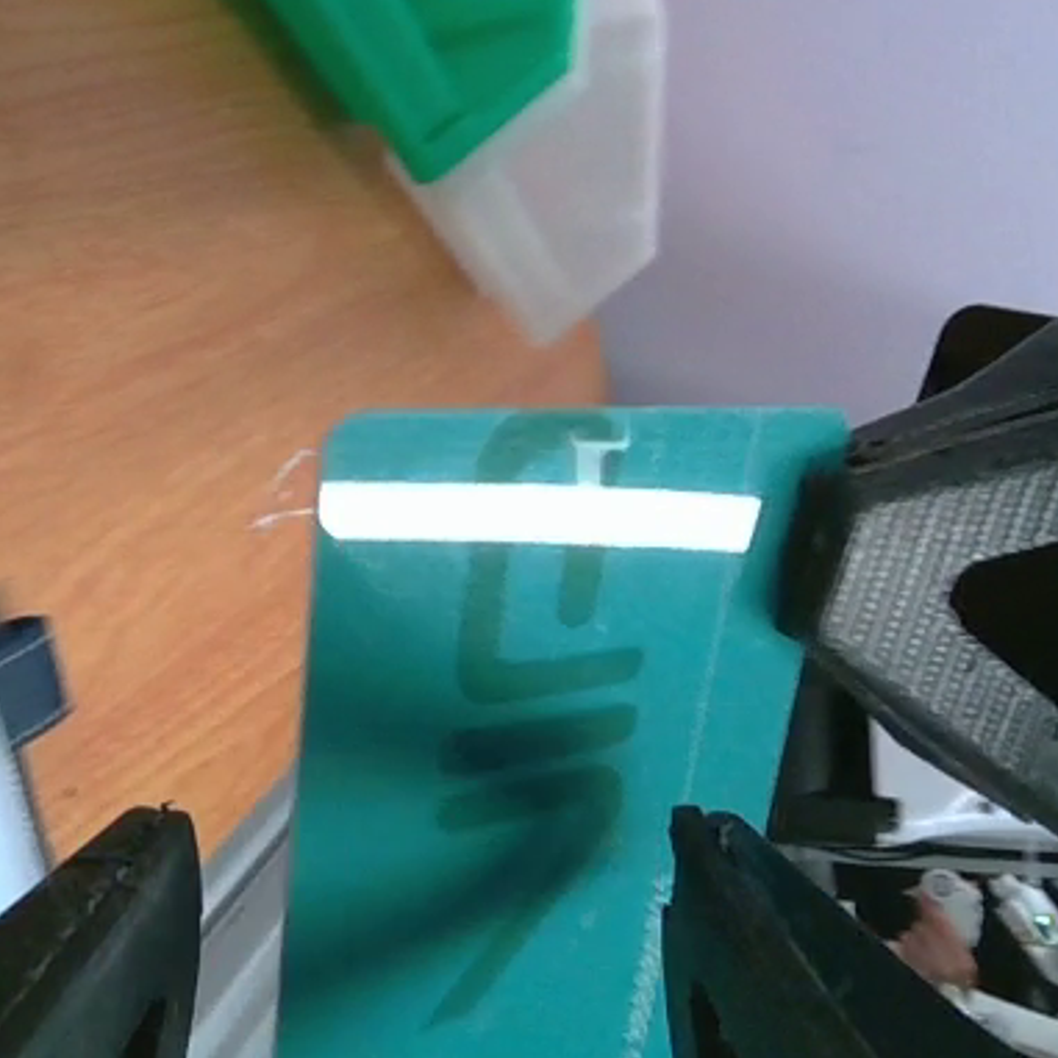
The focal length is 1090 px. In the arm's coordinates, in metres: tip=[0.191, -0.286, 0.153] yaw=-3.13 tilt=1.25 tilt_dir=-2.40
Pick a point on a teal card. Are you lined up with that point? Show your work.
Teal card: at (562, 715)
Going straight down, the gripper lands at: (338, 862)
Error right in the image ≈ 0.008 m
Error up in the image ≈ 0.013 m
Image right, in the arm's axes = (cos(yaw), sin(yaw)) = (cos(-3.13), sin(-3.13)) = (-1.000, -0.012)
Image up, in the arm's axes = (-sin(yaw), cos(yaw)) = (0.012, -1.000)
Move = error right × image right + error up × image up = 0.008 × (-1.000, -0.012) + 0.013 × (0.012, -1.000) = (-0.008, -0.013) m
Goal = tip + move = (0.191, -0.286) + (-0.008, -0.013) = (0.183, -0.299) m
Distance to move = √((-0.008)² + (-0.013)²) = 0.015 m
Lined up (within 0.02 m)? 0.015 < 0.02, so yes
